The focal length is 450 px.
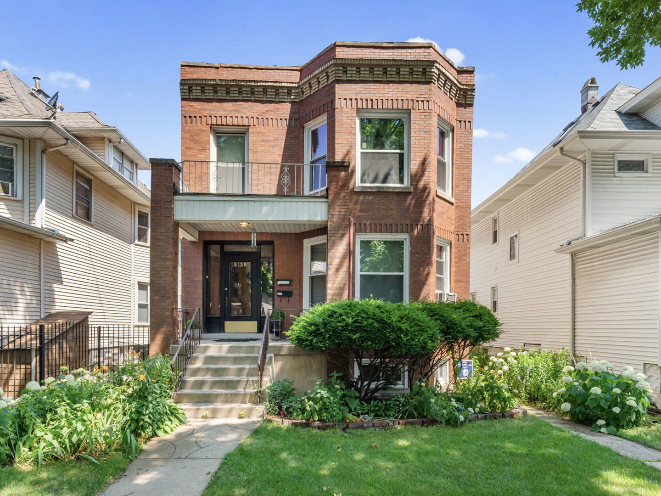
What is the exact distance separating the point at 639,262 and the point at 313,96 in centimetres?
833

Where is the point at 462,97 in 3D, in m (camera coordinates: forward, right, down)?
(11.56, 3.38, -3.87)

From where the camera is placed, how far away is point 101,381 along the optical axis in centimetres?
659

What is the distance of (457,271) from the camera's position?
11.3 metres

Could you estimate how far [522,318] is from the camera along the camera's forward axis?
15128 millimetres

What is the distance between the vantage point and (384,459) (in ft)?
18.1

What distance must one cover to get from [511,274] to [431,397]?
1014cm

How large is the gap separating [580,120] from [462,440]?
12.3 metres

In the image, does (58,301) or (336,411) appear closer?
(336,411)

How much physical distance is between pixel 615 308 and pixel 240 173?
31.5 feet

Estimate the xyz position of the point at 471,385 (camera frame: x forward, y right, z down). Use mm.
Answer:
(8541, 2675, 2612)

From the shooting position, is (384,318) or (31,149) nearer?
(384,318)

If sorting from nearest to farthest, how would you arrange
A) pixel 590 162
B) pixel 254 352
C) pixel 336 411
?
pixel 336 411
pixel 254 352
pixel 590 162

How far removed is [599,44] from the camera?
21.6 feet

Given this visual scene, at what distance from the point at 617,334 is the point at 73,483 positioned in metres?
10.8

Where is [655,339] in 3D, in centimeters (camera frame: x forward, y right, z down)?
(908, 657, 184)

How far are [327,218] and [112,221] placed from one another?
10.0 metres

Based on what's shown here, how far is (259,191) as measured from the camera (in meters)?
11.4

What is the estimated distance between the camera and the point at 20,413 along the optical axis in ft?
17.8

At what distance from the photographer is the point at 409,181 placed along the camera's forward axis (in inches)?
410

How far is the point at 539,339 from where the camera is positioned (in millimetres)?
13964

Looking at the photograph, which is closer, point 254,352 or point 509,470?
point 509,470

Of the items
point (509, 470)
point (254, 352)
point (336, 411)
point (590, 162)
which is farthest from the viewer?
point (590, 162)
